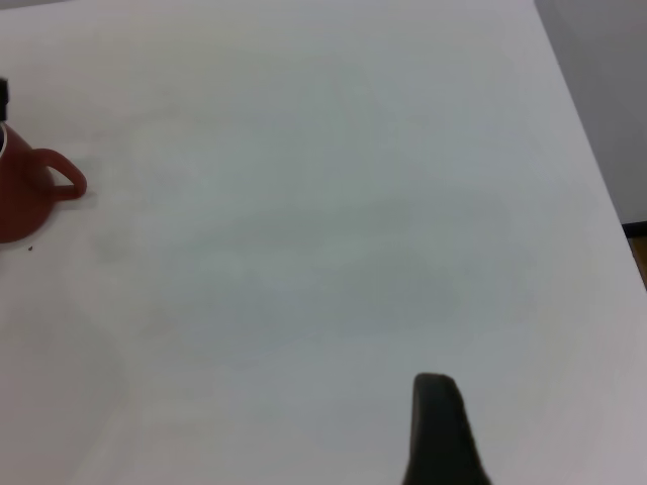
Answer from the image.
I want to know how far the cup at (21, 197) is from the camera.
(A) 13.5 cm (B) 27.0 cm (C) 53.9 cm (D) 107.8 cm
C
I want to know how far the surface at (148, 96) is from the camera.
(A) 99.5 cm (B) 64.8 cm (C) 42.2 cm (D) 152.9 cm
B
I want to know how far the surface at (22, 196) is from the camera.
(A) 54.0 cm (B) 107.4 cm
A
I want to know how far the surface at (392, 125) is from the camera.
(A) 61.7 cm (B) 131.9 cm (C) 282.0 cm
A
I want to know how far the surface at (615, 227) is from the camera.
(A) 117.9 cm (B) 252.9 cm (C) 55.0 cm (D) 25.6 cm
C
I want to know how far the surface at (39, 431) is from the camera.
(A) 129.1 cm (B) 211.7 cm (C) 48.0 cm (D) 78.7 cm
C
